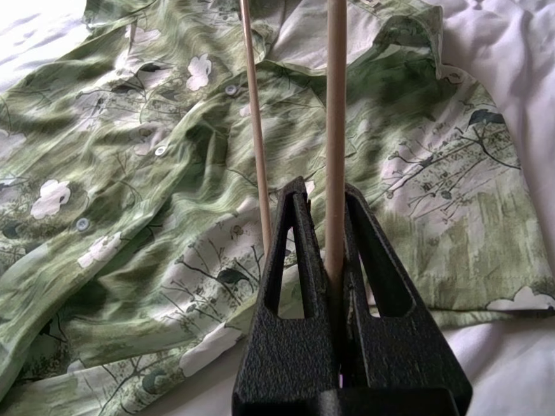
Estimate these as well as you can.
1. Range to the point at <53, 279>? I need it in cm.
34.1 centimetres
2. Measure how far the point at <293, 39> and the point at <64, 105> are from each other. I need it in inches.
10.9 inches
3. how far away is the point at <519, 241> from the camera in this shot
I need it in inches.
11.5 inches
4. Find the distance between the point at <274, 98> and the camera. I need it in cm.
42.6 centimetres
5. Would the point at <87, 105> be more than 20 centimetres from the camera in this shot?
yes
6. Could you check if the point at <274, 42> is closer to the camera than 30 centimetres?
no
